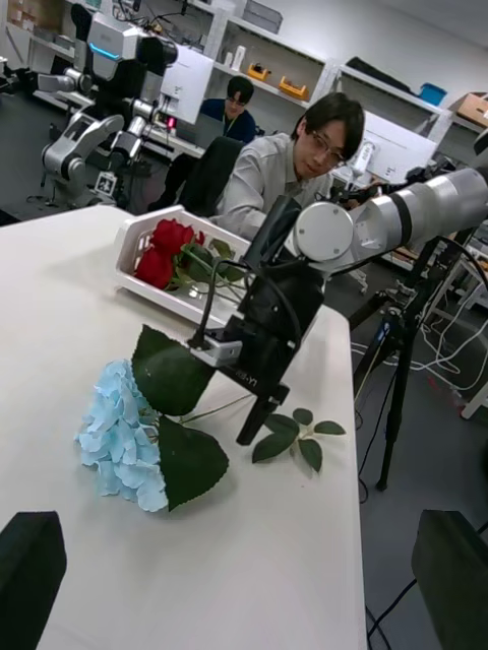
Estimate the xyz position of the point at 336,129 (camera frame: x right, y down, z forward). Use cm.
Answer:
(27.3, -57.0, 115.1)

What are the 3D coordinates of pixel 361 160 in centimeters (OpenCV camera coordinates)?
(69.8, -96.1, 231.4)

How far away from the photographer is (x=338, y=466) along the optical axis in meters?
0.544

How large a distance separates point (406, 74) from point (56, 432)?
5846mm

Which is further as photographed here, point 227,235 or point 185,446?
point 227,235

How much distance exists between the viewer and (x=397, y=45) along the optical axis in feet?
15.461

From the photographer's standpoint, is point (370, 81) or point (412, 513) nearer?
point (412, 513)

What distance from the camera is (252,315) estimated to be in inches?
17.83

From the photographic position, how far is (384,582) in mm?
1337

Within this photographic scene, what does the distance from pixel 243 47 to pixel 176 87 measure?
9.855 ft

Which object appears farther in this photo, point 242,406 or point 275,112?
point 275,112

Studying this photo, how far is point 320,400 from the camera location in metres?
0.666

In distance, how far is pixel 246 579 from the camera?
1.194ft

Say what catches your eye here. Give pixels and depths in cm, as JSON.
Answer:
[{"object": "red flowers", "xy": [164, 254], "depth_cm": 70.8}]

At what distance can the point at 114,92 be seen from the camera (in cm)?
202.7

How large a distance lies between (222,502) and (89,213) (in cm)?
80.5

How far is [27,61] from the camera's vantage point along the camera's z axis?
19.405 feet

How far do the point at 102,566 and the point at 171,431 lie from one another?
12.3 cm
